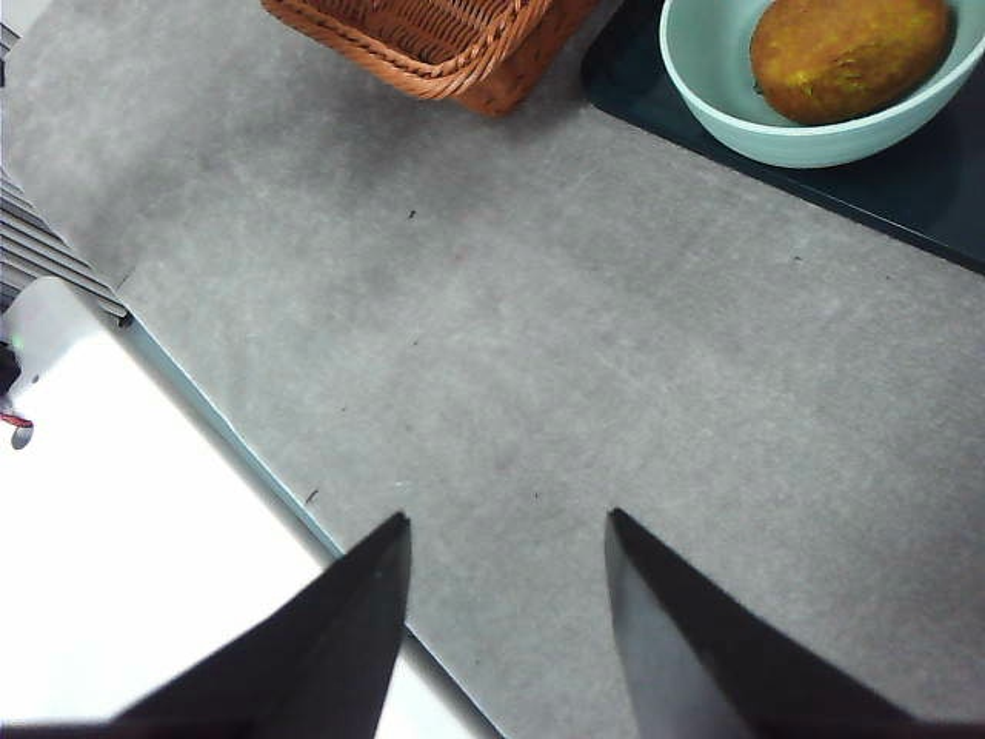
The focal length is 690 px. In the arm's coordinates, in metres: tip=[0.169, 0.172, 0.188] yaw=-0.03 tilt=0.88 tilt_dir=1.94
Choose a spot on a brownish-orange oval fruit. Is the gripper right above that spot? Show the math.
Brownish-orange oval fruit: pixel (850, 53)
Where the gripper would land: (688, 612)
Gap right in the image ≈ 0.088 m
Gap up in the image ≈ 0.193 m
Image right, in the arm's axes = (cos(yaw), sin(yaw)) = (cos(-0.03), sin(-0.03)) = (1.000, -0.030)
Image up, in the arm's axes = (-sin(yaw), cos(yaw)) = (0.030, 1.000)
Move = gap right × image right + gap up × image up = 0.088 × (1.000, -0.030) + 0.193 × (0.030, 1.000) = (0.094, 0.190) m
New position = tip + move = (0.169, 0.172) + (0.094, 0.190) = (0.263, 0.362) m
Length of the move = √(0.094² + 0.190²) = 0.212 m
Lined up (within 0.02 m)? 0.212 ≥ 0.02, so no
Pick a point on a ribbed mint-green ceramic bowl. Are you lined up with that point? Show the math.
Ribbed mint-green ceramic bowl: pixel (804, 147)
Where the gripper would land: (688, 612)
Gap right in the image ≈ 0.066 m
Gap up in the image ≈ 0.158 m
Image right, in the arm's axes = (cos(yaw), sin(yaw)) = (cos(-0.03), sin(-0.03)) = (1.000, -0.030)
Image up, in the arm's axes = (-sin(yaw), cos(yaw)) = (0.030, 1.000)
Move = gap right × image right + gap up × image up = 0.066 × (1.000, -0.030) + 0.158 × (0.030, 1.000) = (0.071, 0.156) m
New position = tip + move = (0.169, 0.172) + (0.071, 0.156) = (0.240, 0.328) m
Length of the move = √(0.071² + 0.156²) = 0.171 m
Lined up (within 0.02 m)? 0.171 ≥ 0.02, so no
